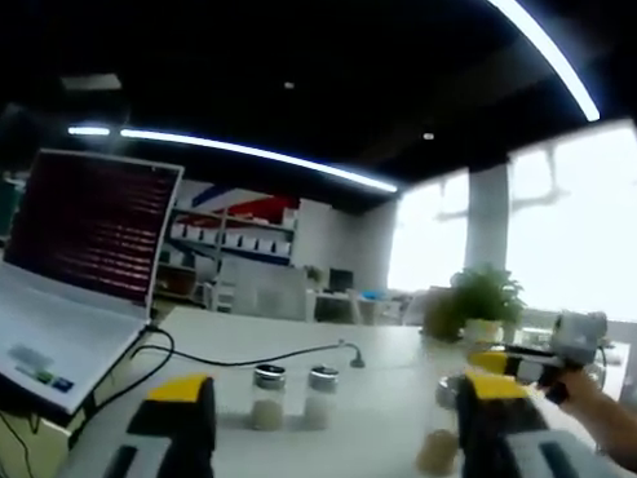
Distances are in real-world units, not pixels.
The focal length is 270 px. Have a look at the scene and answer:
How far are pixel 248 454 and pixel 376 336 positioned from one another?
0.91 metres

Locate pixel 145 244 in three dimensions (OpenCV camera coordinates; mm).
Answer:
(-260, 3, 344)

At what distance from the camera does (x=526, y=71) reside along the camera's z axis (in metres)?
1.39

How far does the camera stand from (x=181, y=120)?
330.2 centimetres

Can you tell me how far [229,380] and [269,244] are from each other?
4686 millimetres

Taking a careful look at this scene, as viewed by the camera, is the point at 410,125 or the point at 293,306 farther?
the point at 410,125

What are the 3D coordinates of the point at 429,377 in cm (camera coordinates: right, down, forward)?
(28.1, 35.1, 57.9)

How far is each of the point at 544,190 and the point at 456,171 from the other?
138.0 centimetres

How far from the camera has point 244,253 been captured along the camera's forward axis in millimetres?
4904

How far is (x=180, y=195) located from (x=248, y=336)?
4.93 metres

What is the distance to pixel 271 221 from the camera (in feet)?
17.41

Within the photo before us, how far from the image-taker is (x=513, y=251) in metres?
2.27

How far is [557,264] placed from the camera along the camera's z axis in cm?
174.0

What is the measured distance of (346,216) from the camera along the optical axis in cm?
577.8

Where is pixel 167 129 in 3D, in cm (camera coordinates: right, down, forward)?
(-237.6, -174.0, 350.7)

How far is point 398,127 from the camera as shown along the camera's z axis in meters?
2.87

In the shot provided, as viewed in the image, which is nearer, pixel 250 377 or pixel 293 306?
pixel 250 377

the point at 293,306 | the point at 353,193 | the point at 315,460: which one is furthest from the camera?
the point at 353,193

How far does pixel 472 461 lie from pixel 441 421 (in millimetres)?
231

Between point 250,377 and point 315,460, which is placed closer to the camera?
point 315,460

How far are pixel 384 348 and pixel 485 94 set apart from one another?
2.39 meters

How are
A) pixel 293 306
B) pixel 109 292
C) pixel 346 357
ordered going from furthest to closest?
pixel 293 306 → pixel 346 357 → pixel 109 292

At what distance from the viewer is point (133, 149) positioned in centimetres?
397.9
